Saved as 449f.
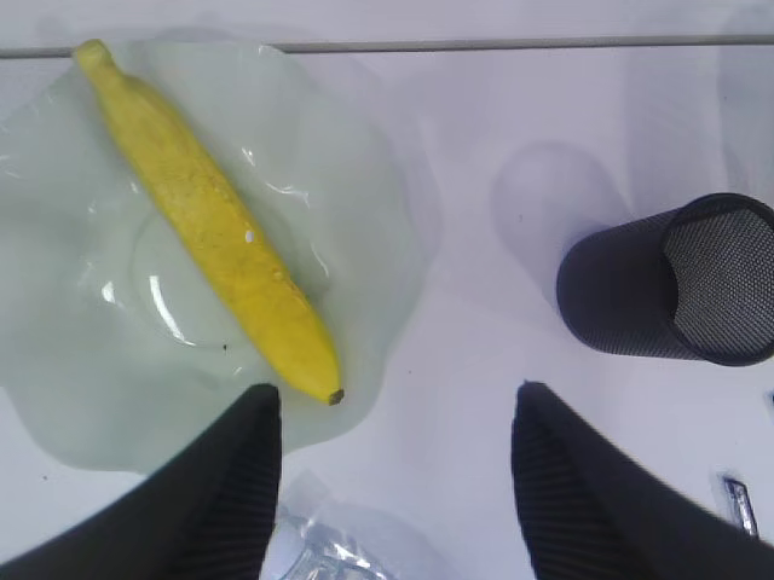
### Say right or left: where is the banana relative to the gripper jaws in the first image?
left

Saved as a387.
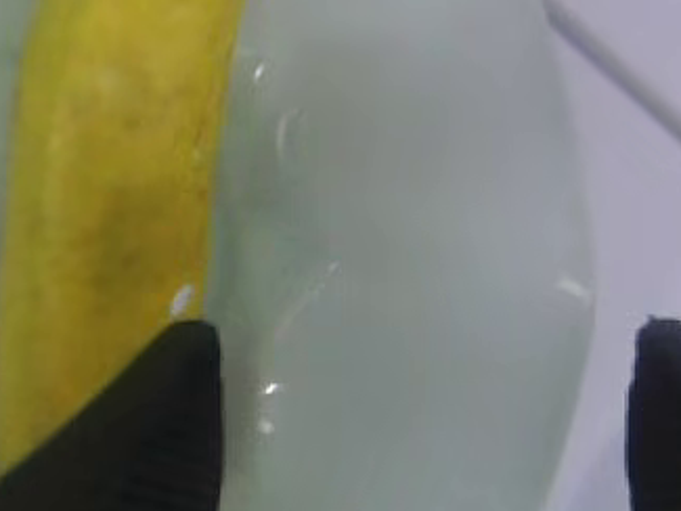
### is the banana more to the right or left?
left

